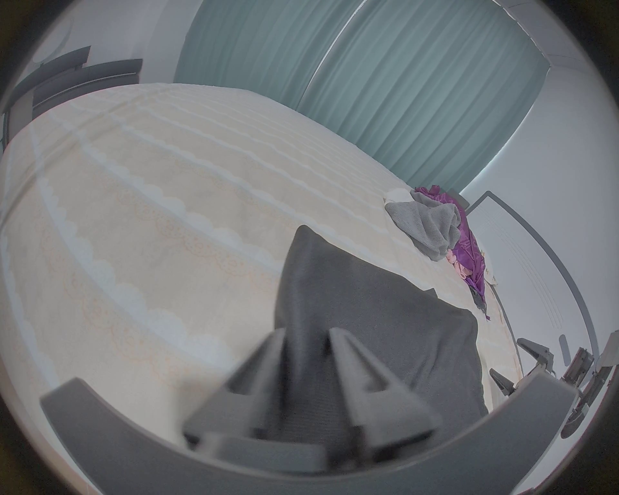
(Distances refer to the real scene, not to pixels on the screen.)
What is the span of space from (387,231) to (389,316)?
0.598ft

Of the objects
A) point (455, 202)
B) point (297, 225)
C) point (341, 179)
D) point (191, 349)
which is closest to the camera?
point (191, 349)

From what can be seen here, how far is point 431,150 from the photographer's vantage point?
1129mm

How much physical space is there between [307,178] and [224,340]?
25.2cm

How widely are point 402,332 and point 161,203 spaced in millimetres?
247

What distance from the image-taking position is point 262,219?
0.157 m

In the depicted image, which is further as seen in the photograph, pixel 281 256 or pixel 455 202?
pixel 455 202

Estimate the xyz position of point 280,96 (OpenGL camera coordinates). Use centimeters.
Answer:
(-25.0, 130.3, -112.5)

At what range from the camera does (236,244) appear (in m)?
0.126

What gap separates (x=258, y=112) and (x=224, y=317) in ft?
2.044

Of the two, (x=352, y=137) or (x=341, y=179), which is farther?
(x=352, y=137)

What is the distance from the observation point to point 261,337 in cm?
9.3

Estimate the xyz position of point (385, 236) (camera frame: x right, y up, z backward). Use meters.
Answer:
(0.130, 0.020, -0.269)

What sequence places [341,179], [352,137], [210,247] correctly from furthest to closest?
[352,137]
[341,179]
[210,247]

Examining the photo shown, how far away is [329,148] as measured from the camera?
1.690 feet

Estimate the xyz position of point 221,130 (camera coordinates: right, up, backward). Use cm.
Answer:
(-15.9, 21.2, -24.3)

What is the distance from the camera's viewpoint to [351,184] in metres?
0.360

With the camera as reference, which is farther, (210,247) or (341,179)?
(341,179)

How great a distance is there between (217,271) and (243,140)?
260mm

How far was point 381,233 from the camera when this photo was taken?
26.8 cm

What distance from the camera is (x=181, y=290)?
3.38 inches

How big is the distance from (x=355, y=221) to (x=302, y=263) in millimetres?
141

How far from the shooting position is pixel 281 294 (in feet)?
0.387
